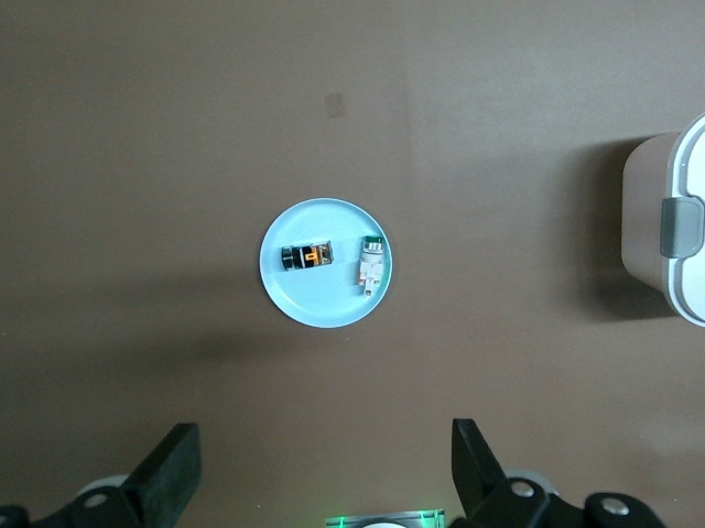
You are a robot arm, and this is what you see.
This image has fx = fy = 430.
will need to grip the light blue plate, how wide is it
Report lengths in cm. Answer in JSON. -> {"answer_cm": 18.5}
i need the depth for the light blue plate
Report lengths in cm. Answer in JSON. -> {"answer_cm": 62.2}
